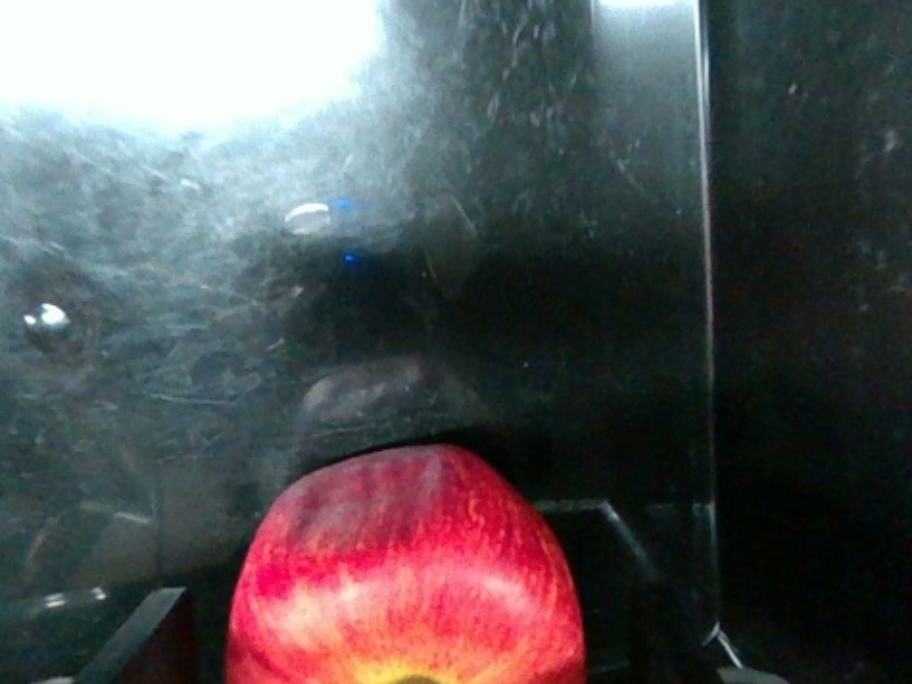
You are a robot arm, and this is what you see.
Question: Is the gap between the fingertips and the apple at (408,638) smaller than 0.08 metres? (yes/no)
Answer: yes

